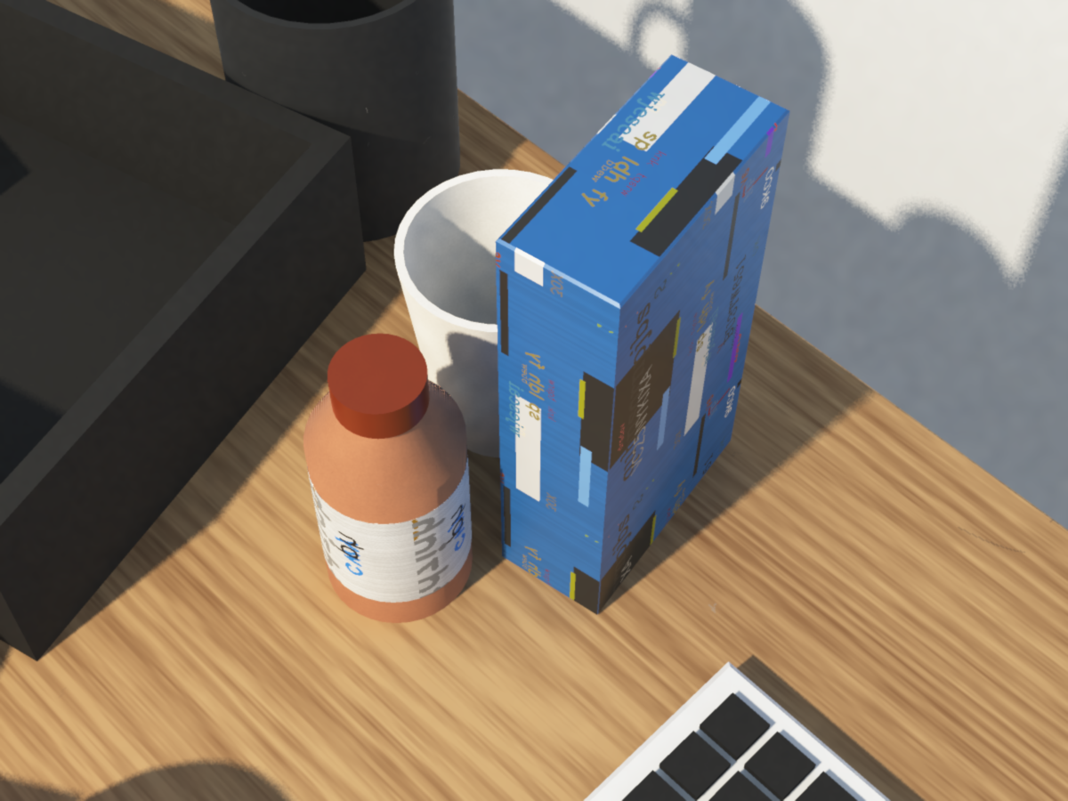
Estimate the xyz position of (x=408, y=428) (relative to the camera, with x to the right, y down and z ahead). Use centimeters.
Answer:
(-3.8, 0.8, 50.6)

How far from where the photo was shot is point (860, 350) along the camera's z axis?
1.06 m

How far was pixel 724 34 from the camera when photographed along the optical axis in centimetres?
97.0

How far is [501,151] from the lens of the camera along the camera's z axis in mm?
707

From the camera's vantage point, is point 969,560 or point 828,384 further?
point 828,384

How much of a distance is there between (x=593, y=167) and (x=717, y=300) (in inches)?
2.77

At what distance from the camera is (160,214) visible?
68.2 centimetres

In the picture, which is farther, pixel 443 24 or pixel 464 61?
pixel 464 61

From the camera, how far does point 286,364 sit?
64.1 cm

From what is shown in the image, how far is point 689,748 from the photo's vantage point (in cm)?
53.4

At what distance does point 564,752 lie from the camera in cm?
55.1

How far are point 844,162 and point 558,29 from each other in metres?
0.23

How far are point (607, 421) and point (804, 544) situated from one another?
0.14m

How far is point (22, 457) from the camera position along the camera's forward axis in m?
0.61

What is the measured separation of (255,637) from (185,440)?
76mm

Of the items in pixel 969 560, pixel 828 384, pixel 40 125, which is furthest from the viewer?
pixel 40 125

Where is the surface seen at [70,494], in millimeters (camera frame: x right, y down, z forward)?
(-149, 30, 542)
